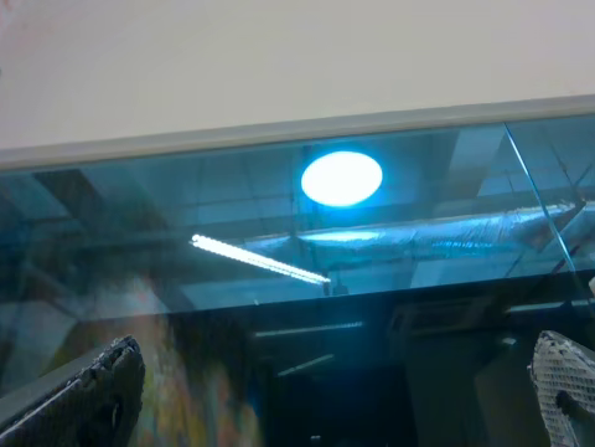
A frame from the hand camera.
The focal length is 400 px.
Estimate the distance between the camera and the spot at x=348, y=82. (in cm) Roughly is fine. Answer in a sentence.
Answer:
The spot at x=348, y=82 sits 118 cm from the camera.
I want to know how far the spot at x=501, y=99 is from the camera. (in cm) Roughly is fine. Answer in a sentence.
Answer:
The range from the camera to the spot at x=501, y=99 is 109 cm.
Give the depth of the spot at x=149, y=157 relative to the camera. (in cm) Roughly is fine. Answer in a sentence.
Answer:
The camera's distance to the spot at x=149, y=157 comes out to 120 cm.
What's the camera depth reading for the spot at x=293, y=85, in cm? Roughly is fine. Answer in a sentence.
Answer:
The spot at x=293, y=85 appears at a camera distance of 120 cm.
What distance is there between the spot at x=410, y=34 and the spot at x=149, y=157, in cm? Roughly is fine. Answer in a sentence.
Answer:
The distance of the spot at x=410, y=34 from the spot at x=149, y=157 is about 88 cm.
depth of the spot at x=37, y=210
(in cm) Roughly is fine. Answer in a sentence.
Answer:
The distance between the lens and the spot at x=37, y=210 is 109 cm.
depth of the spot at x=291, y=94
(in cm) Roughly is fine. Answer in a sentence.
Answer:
Relative to the camera, the spot at x=291, y=94 sits at a depth of 118 cm.
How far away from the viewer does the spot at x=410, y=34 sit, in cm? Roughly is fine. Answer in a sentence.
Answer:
The spot at x=410, y=34 is at a depth of 124 cm.
